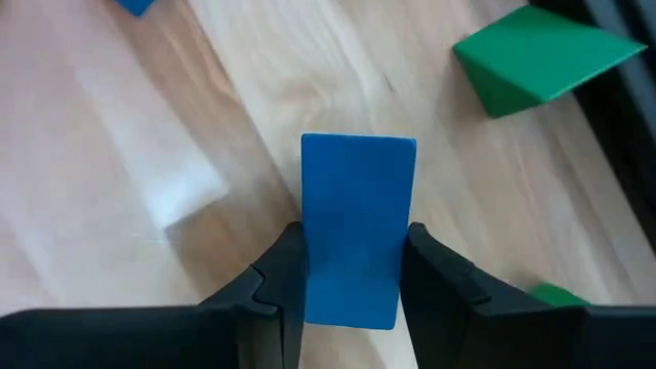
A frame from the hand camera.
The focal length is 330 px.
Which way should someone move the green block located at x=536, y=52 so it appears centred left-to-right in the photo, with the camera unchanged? Left
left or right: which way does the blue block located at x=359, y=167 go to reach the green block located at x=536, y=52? Right
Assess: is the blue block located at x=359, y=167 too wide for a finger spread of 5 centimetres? No
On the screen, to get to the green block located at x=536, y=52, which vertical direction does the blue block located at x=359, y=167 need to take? Up
